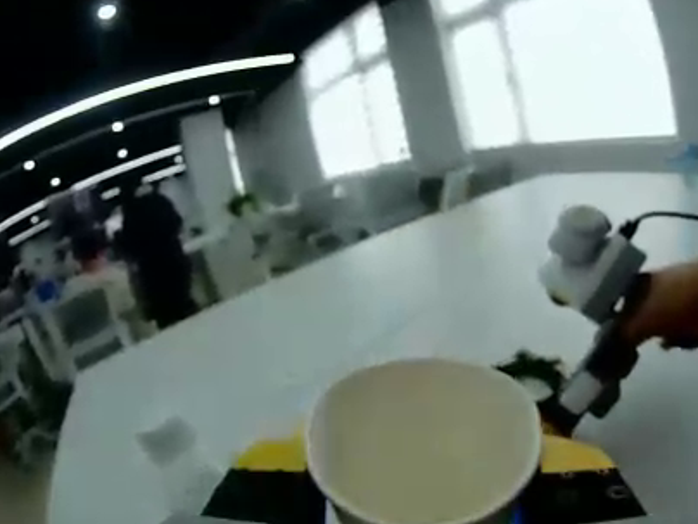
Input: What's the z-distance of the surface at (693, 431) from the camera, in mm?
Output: 188 millimetres
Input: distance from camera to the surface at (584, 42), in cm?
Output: 173.4 centimetres
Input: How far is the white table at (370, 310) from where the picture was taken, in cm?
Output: 68.2 centimetres
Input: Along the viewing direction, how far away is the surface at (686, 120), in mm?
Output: 1355 millimetres
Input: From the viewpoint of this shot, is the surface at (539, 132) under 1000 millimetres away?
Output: nope
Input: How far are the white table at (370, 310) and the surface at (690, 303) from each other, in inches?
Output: 22.0 inches
